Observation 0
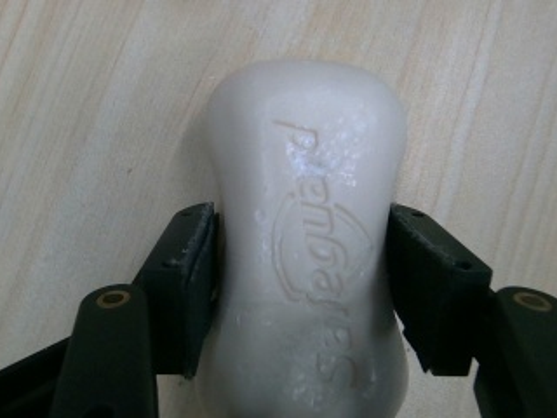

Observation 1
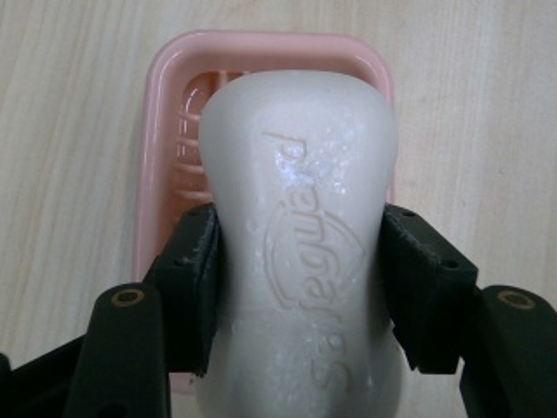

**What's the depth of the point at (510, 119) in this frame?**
roughly 16.5 centimeters

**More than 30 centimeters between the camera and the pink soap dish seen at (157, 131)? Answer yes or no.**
no

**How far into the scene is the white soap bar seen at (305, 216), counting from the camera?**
roughly 8.3 centimeters

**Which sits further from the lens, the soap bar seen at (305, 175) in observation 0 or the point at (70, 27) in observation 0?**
the point at (70, 27) in observation 0

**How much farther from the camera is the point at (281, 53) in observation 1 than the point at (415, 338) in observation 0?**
5.3 centimeters

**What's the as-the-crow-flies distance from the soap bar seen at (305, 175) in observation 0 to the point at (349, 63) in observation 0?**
roughly 5.8 centimeters

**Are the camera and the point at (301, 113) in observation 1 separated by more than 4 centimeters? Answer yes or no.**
yes

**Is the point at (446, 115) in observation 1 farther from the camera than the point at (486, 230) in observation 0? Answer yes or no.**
yes

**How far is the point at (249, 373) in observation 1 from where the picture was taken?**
roughly 7.6 centimeters

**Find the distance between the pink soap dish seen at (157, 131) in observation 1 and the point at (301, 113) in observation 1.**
roughly 6.6 centimeters

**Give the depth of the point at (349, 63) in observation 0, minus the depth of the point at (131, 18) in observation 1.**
-4.5 centimeters

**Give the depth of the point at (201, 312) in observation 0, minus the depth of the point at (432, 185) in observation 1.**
-8.6 centimeters

